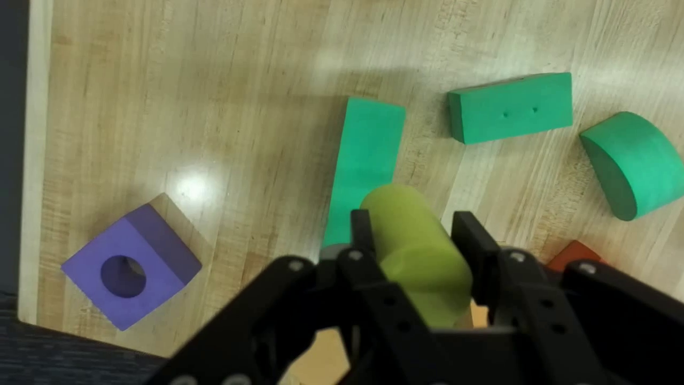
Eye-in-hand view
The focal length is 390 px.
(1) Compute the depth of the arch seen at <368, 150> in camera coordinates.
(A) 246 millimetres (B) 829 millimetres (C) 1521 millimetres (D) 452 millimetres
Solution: A
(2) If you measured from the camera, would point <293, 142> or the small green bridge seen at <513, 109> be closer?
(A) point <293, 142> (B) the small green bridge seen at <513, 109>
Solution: B
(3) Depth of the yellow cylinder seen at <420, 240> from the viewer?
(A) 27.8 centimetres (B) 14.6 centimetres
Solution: B
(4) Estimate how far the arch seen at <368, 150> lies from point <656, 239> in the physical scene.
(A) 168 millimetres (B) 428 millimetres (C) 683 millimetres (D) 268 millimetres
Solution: D
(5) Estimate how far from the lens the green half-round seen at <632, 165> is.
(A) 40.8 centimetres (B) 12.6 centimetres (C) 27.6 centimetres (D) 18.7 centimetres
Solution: C
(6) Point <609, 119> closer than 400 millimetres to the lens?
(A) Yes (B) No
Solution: A
